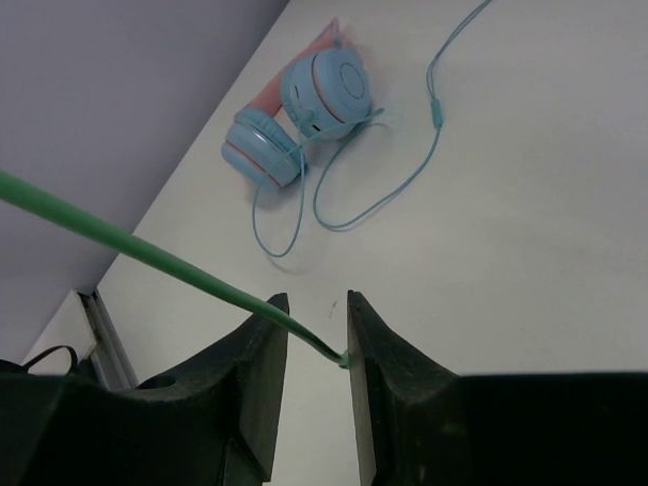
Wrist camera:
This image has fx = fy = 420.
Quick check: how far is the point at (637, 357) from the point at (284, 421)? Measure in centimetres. 22.0 centimetres
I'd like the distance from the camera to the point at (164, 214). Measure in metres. 0.597 metres
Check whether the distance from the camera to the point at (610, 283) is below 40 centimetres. yes
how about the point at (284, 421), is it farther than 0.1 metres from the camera yes
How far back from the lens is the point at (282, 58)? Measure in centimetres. 58.4 centimetres
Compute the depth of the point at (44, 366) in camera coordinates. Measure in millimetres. 607 millimetres
